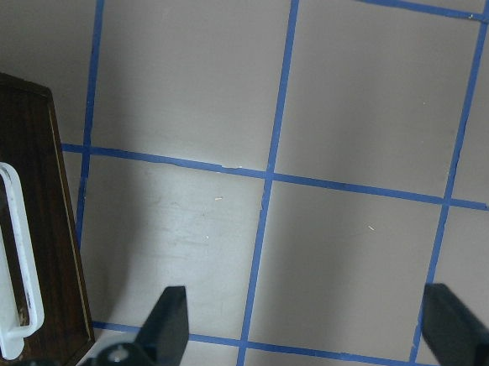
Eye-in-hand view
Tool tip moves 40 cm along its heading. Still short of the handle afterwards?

No

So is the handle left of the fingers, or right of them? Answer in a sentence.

That's left.

